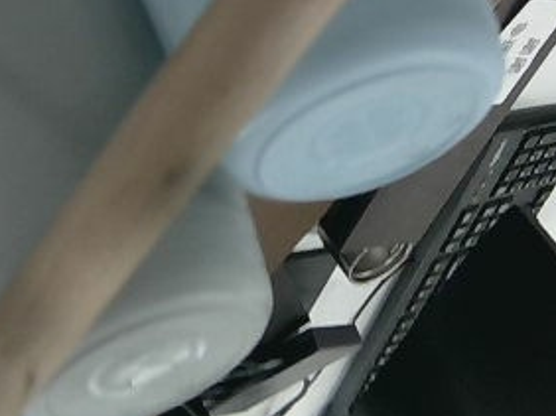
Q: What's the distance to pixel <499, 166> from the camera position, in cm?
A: 75.9 centimeters
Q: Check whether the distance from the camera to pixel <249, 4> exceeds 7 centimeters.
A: yes
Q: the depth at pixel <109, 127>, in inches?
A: 7.0 inches
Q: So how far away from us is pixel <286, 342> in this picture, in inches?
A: 28.3 inches
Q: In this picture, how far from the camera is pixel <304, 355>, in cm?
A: 72.1 centimeters
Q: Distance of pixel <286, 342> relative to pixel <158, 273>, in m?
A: 0.560 meters
